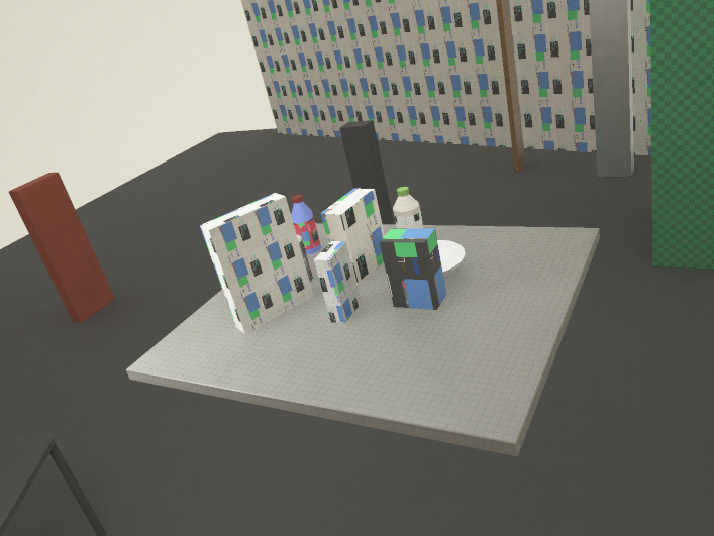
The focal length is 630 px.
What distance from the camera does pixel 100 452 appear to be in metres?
2.65

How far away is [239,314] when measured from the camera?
4.704 feet

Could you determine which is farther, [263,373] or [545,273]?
[545,273]

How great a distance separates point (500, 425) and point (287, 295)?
0.65 meters

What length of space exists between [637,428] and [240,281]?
1.50 metres

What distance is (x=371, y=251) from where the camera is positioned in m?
1.57

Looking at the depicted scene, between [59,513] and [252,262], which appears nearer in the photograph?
[252,262]

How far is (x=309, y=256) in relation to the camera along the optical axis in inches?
69.02

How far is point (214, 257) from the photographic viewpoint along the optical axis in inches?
54.67

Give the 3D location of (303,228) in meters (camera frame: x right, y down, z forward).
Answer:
(-0.147, -0.108, 1.731)

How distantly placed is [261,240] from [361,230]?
25.4 centimetres

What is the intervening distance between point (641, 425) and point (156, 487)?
1769mm

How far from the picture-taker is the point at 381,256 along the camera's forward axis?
1.62 metres

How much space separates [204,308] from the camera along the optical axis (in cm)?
161.6

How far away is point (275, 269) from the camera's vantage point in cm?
145.7

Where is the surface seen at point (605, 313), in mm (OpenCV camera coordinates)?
(1083, 198, 2742)
